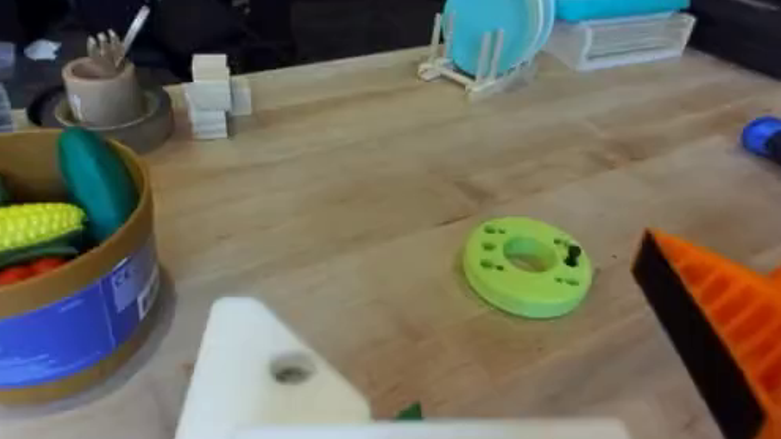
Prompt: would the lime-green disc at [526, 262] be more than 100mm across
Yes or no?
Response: no

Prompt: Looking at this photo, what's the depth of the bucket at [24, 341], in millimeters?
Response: ~269mm

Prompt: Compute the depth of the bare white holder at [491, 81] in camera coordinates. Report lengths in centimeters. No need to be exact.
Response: ~65cm

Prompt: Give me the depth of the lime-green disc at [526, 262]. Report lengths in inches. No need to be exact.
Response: ~17in

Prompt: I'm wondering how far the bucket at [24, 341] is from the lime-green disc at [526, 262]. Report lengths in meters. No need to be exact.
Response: ~0.32m

